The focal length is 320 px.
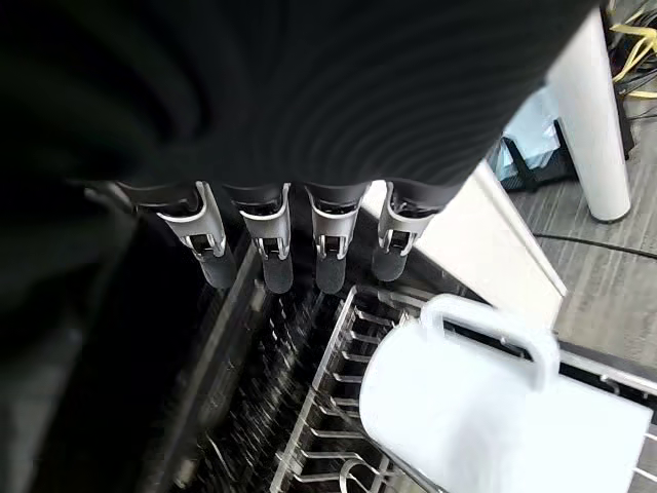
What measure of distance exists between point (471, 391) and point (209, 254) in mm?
170

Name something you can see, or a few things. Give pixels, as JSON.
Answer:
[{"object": "mug", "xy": [493, 412]}]

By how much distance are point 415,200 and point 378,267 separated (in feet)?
0.182

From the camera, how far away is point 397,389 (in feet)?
0.704

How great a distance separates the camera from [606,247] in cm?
54.4

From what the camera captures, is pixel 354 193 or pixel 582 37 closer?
pixel 354 193

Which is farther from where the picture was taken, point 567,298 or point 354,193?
point 567,298

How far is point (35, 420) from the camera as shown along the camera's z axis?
0.382 ft

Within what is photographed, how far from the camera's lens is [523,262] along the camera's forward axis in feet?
1.478

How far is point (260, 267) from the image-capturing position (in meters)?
0.184

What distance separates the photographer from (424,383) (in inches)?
8.16

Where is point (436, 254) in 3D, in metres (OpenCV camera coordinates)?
(0.120, -0.009, 0.313)

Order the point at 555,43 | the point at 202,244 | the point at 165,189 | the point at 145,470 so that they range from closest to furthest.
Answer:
the point at 555,43 < the point at 165,189 < the point at 202,244 < the point at 145,470

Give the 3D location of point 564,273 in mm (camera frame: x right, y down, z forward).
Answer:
(447, 18, 577)

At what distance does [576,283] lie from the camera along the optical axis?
561mm

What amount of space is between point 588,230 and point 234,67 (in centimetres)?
71.9

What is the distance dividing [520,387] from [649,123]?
655 millimetres

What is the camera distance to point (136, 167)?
0.204 ft
